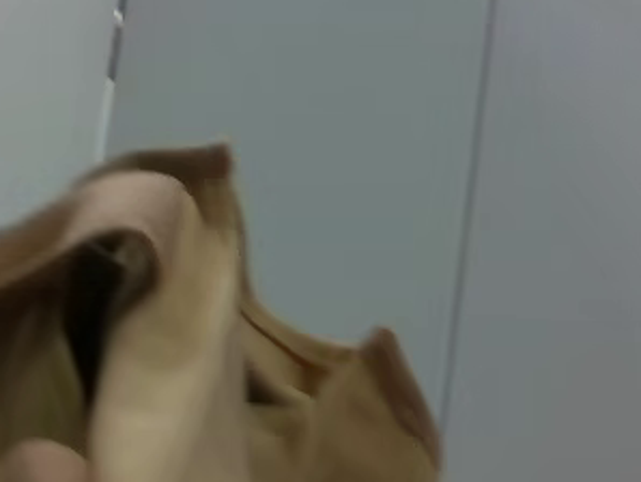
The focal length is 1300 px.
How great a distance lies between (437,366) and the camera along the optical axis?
2.617 feet

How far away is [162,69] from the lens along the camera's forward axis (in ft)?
3.425

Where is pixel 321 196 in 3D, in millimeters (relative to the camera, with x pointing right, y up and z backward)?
(1, 30, -895)

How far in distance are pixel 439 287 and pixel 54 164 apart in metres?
0.390

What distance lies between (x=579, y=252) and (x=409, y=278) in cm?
12.6

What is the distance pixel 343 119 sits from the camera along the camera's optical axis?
89.2 centimetres

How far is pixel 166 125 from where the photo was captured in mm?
1028

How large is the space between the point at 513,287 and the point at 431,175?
101 mm

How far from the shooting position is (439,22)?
2.772ft

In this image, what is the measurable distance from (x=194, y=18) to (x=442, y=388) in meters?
0.393

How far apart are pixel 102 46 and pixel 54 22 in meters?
0.048

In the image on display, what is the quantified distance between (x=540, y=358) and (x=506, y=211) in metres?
0.092

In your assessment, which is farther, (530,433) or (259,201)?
(259,201)

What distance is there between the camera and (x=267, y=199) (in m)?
0.934

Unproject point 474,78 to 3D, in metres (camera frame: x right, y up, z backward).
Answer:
(0.096, 0.101, -0.816)

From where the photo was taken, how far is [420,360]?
80.7 centimetres

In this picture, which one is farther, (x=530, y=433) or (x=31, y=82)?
(x=31, y=82)

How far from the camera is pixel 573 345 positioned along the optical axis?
2.407 ft

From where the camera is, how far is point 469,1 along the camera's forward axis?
83.0 cm

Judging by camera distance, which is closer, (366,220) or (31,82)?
(366,220)

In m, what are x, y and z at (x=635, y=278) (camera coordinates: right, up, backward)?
(0.171, -0.021, -0.713)
